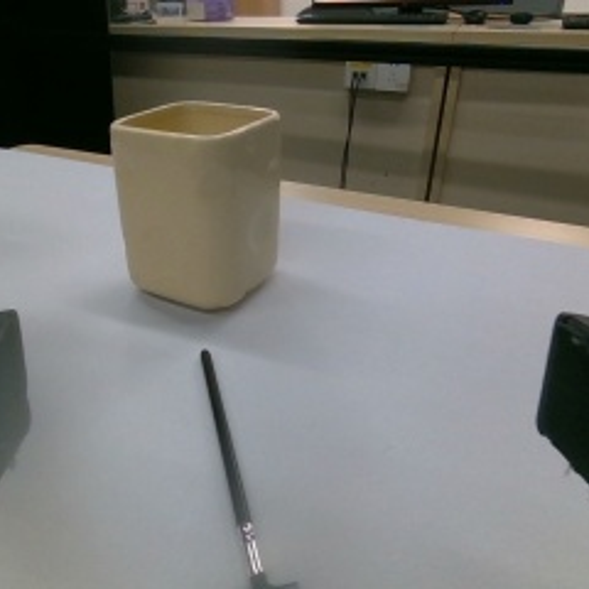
Q: So how long's the cream square cup? Give it in centimetres. Digits only.
A: 13.8
Q: I'm about to grab the cream square cup. How wide is it? Give it in centimetres. Digits only.
A: 9.6
